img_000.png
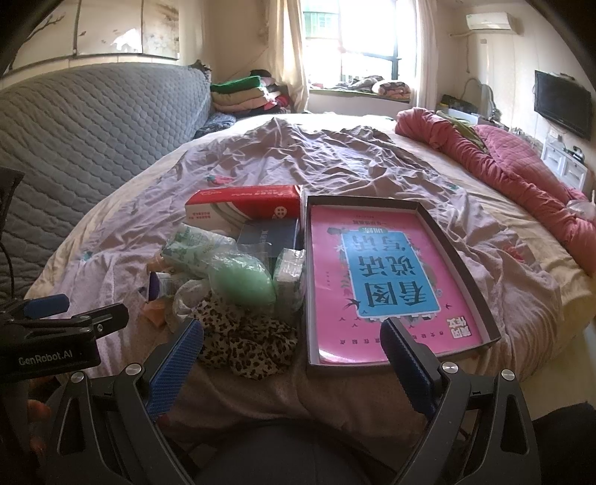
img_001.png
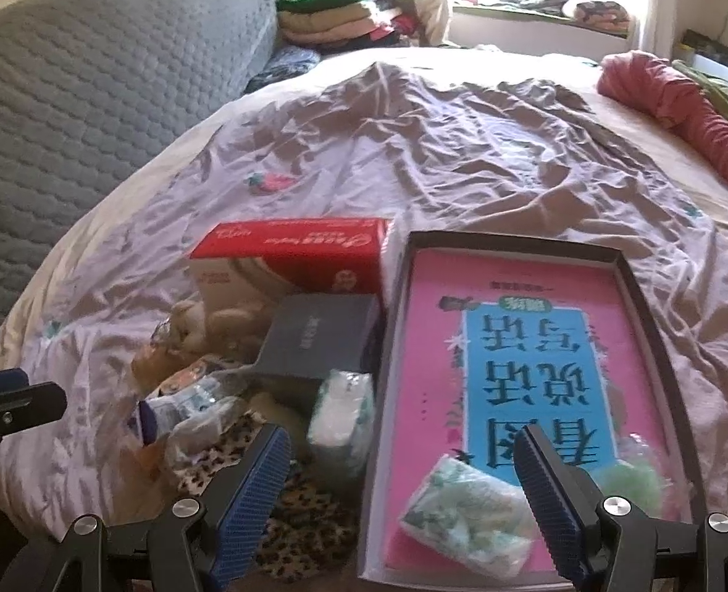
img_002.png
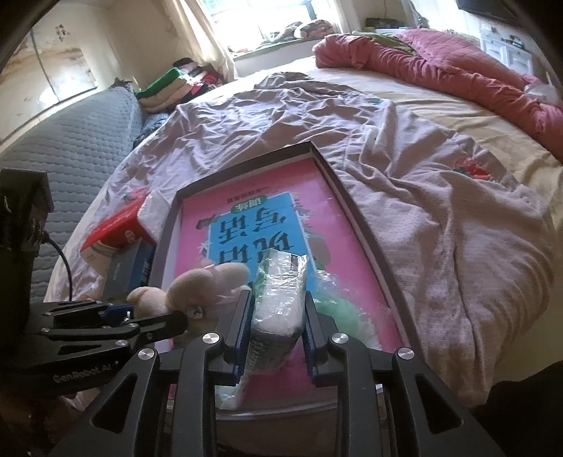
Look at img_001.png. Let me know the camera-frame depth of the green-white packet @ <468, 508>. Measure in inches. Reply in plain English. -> The image puts the green-white packet @ <468, 508> at a depth of 7.1 inches.
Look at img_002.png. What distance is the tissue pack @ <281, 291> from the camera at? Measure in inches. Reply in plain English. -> The tissue pack @ <281, 291> sits 3.9 inches from the camera.
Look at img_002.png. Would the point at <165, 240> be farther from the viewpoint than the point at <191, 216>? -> no
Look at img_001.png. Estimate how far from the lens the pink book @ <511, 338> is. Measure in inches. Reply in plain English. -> The estimated depth of the pink book @ <511, 338> from the camera is 11.6 inches.
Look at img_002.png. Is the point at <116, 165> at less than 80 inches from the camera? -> yes
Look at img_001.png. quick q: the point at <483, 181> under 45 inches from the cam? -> yes
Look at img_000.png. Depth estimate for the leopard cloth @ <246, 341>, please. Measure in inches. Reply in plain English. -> The camera sees the leopard cloth @ <246, 341> at a depth of 7.8 inches.
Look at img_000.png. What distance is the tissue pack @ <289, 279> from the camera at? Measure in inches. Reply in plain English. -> The tissue pack @ <289, 279> sits 7.9 inches from the camera.
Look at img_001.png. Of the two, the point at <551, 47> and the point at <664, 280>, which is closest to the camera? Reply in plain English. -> Of the point at <551, 47> and the point at <664, 280>, nearest the camera position is the point at <664, 280>.
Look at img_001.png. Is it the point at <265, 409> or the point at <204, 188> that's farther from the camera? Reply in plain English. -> As for the point at <265, 409> and the point at <204, 188>, the farther away is the point at <204, 188>.
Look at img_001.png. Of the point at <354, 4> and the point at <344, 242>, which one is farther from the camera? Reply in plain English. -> Ranking the point at <344, 242> and the point at <354, 4> by depth, the farther comes out as the point at <354, 4>.
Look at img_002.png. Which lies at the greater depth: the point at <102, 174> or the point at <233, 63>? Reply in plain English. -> Between the point at <233, 63> and the point at <102, 174>, the one that lies farther from the camera is the point at <233, 63>.
